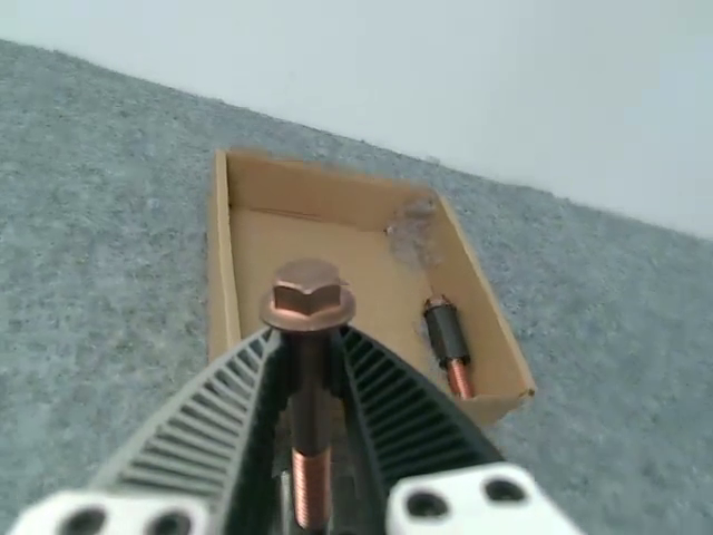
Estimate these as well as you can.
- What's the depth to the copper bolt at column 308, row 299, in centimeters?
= 11.2
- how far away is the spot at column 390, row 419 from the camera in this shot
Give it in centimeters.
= 9.5
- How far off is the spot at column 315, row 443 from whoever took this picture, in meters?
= 0.136
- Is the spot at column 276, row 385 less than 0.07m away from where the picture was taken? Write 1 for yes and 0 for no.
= 0
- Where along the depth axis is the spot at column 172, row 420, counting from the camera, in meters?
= 0.093
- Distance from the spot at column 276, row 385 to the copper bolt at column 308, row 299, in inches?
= 0.8
